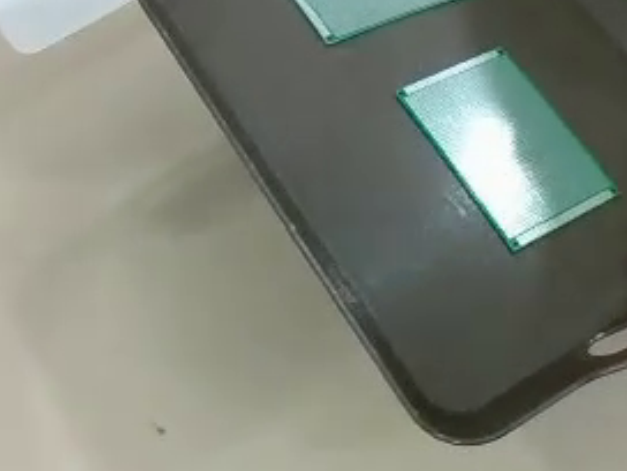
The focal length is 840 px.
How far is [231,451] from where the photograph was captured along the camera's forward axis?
0.570 meters

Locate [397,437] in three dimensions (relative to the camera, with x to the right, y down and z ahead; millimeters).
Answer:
(59, 143, 573)

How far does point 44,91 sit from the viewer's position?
0.712 m

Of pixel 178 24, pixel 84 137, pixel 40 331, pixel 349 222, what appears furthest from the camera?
pixel 84 137

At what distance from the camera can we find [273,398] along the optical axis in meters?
0.588

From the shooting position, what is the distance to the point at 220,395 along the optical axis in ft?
1.933

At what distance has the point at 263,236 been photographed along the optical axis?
64.4cm

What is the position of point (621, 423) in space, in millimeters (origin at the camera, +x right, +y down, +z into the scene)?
(228, 138, 572)

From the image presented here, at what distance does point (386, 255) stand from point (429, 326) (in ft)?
0.153

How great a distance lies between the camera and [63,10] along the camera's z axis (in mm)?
693

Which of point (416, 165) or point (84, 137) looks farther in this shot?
point (84, 137)

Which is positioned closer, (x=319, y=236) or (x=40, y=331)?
(x=319, y=236)

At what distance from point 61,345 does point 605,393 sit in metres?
0.414

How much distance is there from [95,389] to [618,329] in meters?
0.373

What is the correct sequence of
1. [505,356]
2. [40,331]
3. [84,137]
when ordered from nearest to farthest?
[505,356], [40,331], [84,137]

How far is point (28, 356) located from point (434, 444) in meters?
0.312

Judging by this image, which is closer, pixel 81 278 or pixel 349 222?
pixel 349 222

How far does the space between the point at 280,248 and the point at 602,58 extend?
28.0 cm

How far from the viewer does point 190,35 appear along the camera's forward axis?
51.1 centimetres

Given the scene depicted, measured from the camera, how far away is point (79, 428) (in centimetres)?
57.9

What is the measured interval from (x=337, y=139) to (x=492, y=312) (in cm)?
13.5

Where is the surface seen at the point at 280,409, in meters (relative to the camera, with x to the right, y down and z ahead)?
(-0.025, 0.125, 0.584)

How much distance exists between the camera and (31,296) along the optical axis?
2.050 feet
